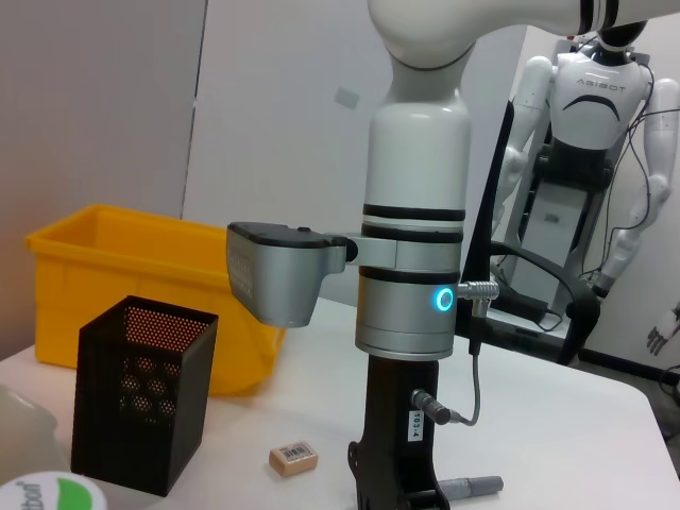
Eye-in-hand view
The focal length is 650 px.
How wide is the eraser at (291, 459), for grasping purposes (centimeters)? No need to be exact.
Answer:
2
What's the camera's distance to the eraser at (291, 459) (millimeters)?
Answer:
488
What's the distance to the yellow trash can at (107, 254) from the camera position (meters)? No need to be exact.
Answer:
0.53
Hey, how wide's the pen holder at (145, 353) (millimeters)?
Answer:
92
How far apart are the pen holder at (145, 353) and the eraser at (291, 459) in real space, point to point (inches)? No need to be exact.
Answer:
6
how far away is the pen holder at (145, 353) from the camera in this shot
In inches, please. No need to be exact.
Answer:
16
